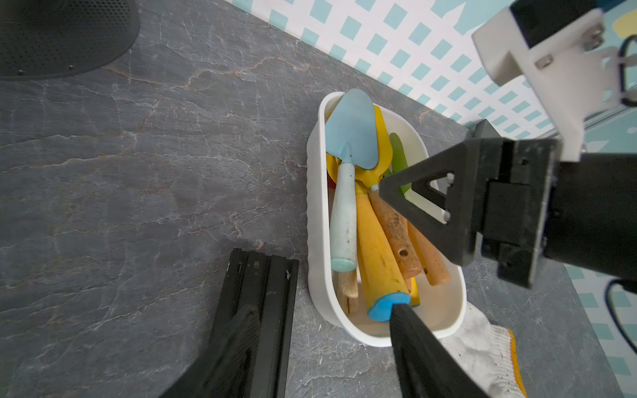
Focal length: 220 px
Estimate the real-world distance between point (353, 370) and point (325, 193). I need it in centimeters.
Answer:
They're about 15.9 cm apart.
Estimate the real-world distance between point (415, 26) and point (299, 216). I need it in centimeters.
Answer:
They're about 39.4 cm apart.
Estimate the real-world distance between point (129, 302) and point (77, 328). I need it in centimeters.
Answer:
They're about 2.6 cm apart.
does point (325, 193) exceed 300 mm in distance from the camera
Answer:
No.
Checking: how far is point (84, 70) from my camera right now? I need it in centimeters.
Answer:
Close to 19.8 cm.
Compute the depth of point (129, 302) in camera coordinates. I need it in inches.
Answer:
6.2 in or so.
